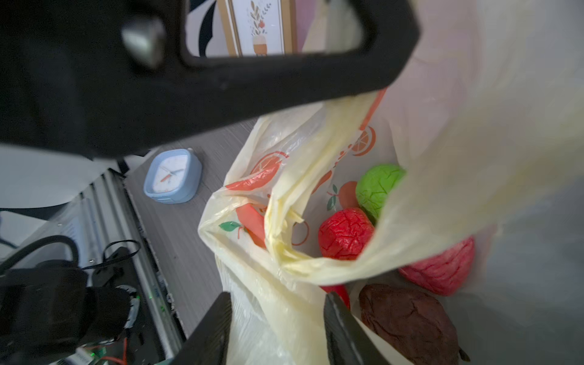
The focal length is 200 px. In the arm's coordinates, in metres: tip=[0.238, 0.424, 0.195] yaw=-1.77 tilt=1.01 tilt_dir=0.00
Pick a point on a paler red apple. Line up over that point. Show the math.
Paler red apple: at (443, 271)
Going straight down, the gripper lands at: (329, 305)
Offset right in the image ≈ 0.109 m
Offset up in the image ≈ 0.025 m
Image right, in the arm's axes = (cos(yaw), sin(yaw)) = (cos(-1.77), sin(-1.77)) = (-0.198, -0.980)
Image up, in the arm's axes = (-sin(yaw), cos(yaw)) = (0.980, -0.198)
Move = offset right * image right + offset up * image up = 0.109 * (-0.198, -0.980) + 0.025 * (0.980, -0.198) = (0.003, -0.112) m
New position = tip + move = (0.238, 0.424) + (0.003, -0.112) = (0.241, 0.312) m
Distance to move = sqrt(0.003^2 + (-0.112)^2) = 0.112 m
Already lined up (within 0.02 m)? 0.112 >= 0.02, so no
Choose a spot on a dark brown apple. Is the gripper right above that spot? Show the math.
Dark brown apple: at (408, 318)
Going straight down, the gripper lands at: (329, 305)
Offset right in the image ≈ 0.069 m
Offset up in the image ≈ -0.009 m
Image right, in the arm's axes = (cos(yaw), sin(yaw)) = (cos(-1.77), sin(-1.77)) = (-0.198, -0.980)
Image up, in the arm's axes = (-sin(yaw), cos(yaw)) = (0.980, -0.198)
Move = offset right * image right + offset up * image up = 0.069 * (-0.198, -0.980) + (-0.009) * (0.980, -0.198) = (-0.022, -0.066) m
New position = tip + move = (0.238, 0.424) + (-0.022, -0.066) = (0.216, 0.358) m
Distance to move = sqrt((-0.022)^2 + (-0.066)^2) = 0.070 m
Lined up (within 0.02 m)? 0.070 >= 0.02, so no
